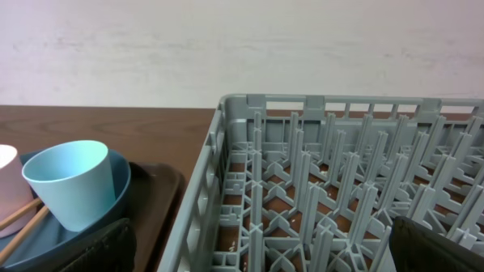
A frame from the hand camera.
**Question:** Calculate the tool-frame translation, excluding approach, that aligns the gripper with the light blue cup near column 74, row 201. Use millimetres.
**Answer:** left 185 millimetres, down 90 millimetres

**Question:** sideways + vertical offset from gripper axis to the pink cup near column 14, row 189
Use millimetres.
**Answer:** left 256 millimetres, down 86 millimetres

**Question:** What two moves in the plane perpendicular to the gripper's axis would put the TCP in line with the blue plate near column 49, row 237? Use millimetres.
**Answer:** left 229 millimetres, down 142 millimetres

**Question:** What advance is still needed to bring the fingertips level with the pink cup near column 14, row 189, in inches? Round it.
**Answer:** 6 inches

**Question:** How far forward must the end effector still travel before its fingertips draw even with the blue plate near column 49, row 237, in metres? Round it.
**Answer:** 0.15 metres

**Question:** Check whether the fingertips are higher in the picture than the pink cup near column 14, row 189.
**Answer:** no

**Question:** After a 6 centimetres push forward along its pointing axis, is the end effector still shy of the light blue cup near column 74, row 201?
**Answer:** yes

